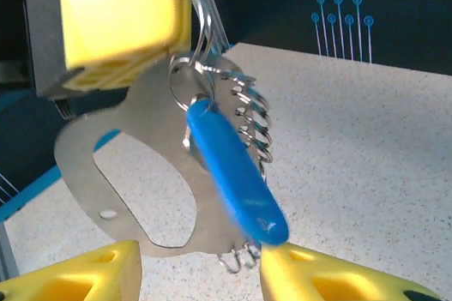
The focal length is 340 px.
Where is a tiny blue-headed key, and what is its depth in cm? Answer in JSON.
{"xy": [250, 203], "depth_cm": 8.4}
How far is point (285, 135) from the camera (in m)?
0.568
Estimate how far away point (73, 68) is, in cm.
10.6
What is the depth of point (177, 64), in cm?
10.8
